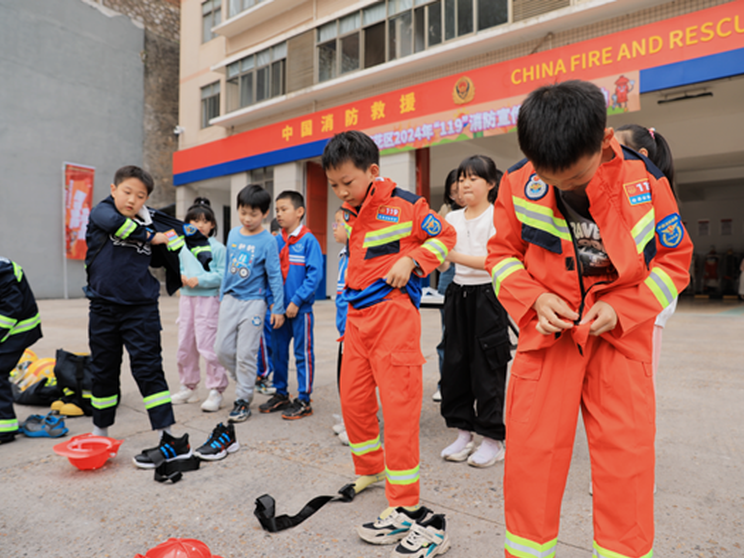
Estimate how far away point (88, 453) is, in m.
2.61
